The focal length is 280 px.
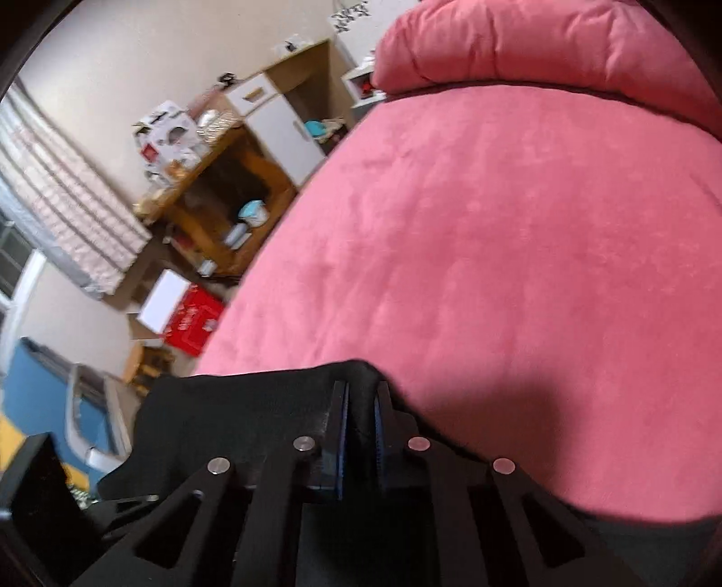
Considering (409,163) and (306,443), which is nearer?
(306,443)

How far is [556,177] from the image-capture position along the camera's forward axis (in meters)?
0.15

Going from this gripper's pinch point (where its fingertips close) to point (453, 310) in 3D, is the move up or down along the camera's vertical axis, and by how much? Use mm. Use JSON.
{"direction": "up", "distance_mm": 39}

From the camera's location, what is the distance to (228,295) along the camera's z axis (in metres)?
1.18

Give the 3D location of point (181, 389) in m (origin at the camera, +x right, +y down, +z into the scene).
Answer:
(-0.165, 0.068, 0.212)

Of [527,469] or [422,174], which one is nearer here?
[527,469]

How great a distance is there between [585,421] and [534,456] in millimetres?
27

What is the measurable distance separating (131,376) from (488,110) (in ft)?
5.23

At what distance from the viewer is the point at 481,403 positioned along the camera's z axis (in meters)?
0.11

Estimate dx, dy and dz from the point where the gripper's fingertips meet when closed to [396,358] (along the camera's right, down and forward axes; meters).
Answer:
(0.019, -0.014, 0.017)

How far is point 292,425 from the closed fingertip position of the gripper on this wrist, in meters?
0.05

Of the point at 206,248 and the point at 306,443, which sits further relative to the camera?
the point at 206,248

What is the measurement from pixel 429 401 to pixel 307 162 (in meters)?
1.45

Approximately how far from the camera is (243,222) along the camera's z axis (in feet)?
3.53

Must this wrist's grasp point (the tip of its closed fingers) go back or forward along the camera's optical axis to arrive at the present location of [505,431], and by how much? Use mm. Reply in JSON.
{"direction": "back", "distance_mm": 29}

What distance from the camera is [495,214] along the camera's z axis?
161mm

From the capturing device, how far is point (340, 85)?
140.9cm

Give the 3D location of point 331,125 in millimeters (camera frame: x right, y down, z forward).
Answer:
(-175, -1205, 1455)

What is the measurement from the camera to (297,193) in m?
1.26

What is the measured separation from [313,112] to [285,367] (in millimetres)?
2199

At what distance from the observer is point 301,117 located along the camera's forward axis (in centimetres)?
156.2

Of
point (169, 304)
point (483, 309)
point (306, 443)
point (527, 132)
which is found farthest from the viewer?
point (169, 304)

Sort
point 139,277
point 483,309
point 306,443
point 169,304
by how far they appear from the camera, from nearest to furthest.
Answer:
point 306,443, point 483,309, point 169,304, point 139,277

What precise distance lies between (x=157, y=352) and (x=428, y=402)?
5.282ft

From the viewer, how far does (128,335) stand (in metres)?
1.05

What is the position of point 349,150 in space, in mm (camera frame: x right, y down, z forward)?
(-13, -233, 341)

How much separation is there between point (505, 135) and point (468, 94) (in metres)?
0.17
